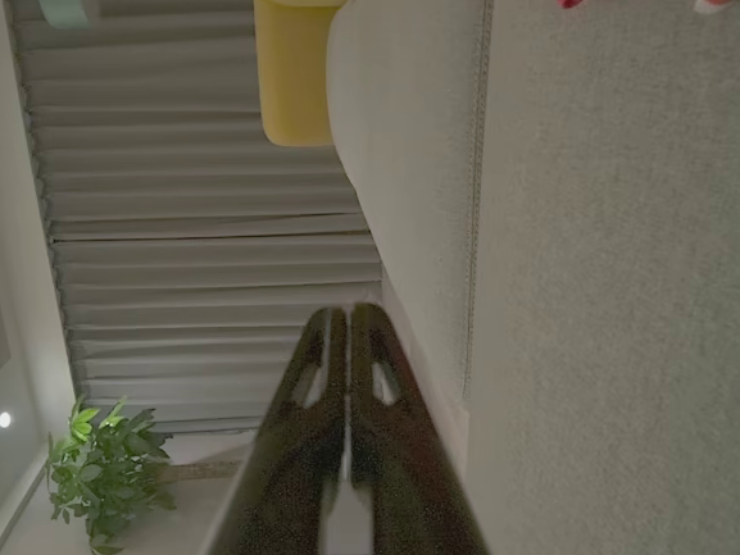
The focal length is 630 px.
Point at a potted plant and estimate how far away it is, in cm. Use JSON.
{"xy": [104, 460], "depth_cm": 344.1}
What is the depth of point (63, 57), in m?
3.523
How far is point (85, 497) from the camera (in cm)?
341.1
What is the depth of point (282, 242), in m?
3.967
